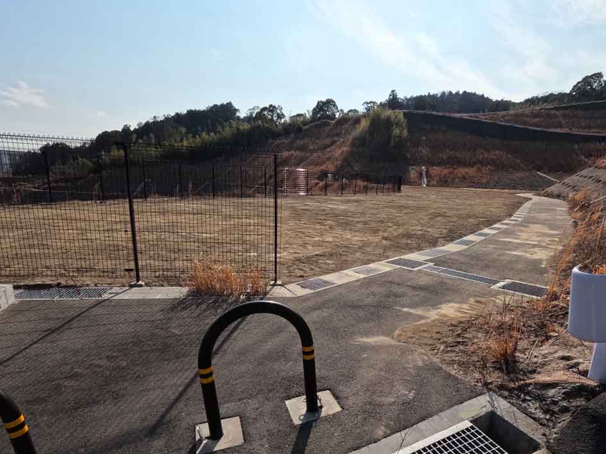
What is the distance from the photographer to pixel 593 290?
2.10 m

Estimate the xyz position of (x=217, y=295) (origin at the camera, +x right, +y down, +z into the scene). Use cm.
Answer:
(-127, 102, 538)

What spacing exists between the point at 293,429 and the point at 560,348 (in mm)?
2667

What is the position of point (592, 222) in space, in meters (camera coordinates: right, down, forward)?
(7.12, -0.10, 8.12)

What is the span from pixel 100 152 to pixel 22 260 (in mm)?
5401

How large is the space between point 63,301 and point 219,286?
83.5 inches

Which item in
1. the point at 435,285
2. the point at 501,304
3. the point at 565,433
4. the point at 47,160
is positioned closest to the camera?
the point at 565,433

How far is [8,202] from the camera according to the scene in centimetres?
1993

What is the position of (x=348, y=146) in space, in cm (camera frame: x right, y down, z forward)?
(680, -1164, 5044)

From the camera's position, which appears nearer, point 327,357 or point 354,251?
point 327,357

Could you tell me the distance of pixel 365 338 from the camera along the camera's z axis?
158 inches

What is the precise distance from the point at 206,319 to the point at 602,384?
405cm

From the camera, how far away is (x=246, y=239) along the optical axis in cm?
1009

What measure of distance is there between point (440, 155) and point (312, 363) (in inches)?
1857

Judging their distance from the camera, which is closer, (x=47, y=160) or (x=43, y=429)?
(x=43, y=429)

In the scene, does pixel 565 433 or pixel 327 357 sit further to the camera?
pixel 327 357

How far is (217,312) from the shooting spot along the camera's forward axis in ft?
15.7

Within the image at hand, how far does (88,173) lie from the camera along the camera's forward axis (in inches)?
1113

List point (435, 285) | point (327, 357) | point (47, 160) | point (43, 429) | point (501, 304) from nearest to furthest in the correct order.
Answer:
point (43, 429) → point (327, 357) → point (501, 304) → point (435, 285) → point (47, 160)

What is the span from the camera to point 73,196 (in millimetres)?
29460

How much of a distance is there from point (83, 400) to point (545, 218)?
14.6 meters

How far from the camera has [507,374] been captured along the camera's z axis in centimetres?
307

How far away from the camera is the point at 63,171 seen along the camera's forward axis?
22405 mm
